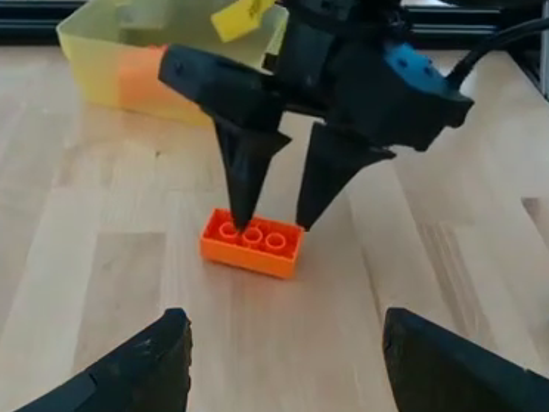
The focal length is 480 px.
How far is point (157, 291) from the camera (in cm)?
31.1
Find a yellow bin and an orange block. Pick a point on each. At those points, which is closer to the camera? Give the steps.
Yellow bin: at (142, 15), depth ≈ 49.7 cm
Orange block: at (260, 250), depth ≈ 31.7 cm
Comparison: 31.7 < 49.7
Answer: orange block
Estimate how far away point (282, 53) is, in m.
0.265
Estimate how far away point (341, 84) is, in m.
0.248
